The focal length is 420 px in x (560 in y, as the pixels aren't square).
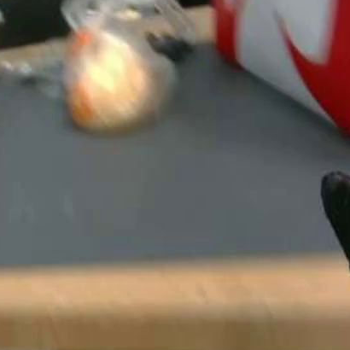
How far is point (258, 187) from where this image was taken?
0.260m

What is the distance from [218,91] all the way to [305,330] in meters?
0.233

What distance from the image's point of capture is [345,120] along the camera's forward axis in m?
0.292

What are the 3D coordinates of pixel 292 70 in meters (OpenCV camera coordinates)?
(0.089, -0.061, 0.339)

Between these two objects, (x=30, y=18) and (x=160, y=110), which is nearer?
(x=160, y=110)

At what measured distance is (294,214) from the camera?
236mm

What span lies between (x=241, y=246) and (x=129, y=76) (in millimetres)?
166

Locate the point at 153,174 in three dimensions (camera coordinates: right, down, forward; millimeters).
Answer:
(-16, 0, 285)

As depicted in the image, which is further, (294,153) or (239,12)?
(239,12)

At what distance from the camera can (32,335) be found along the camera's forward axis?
0.199 m

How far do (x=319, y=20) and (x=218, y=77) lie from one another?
146 mm

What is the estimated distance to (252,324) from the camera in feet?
0.619

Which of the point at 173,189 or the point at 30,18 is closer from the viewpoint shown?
the point at 173,189

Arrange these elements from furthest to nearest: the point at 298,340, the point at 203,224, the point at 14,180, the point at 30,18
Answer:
1. the point at 30,18
2. the point at 14,180
3. the point at 203,224
4. the point at 298,340

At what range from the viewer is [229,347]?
19.3 centimetres

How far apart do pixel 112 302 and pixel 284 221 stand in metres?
0.098

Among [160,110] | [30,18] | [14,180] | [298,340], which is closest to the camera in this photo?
[298,340]

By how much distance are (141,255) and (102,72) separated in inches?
6.39

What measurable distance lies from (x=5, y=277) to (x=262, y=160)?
171mm

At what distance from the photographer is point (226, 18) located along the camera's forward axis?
1.444 ft

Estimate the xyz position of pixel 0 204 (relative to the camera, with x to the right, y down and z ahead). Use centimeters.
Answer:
(-12.1, 1.6, 27.3)

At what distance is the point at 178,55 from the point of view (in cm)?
48.8

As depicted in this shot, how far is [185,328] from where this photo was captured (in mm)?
191
